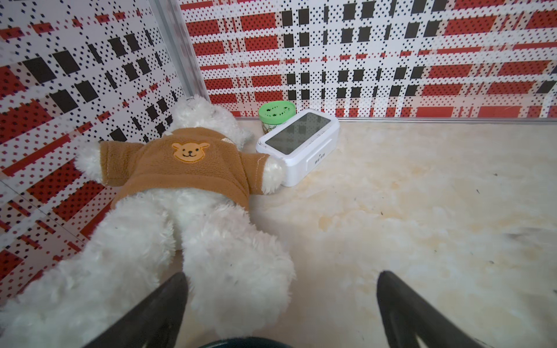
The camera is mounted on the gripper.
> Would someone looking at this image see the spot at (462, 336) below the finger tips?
Yep.
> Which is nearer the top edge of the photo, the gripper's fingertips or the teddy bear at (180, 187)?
The teddy bear at (180, 187) is nearer the top of the photo than the gripper's fingertips.
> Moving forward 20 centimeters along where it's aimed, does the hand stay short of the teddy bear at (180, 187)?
nope
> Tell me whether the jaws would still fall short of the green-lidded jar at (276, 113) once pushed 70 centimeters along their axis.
nope
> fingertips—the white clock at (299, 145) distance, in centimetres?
About 21.4 centimeters straight-line.
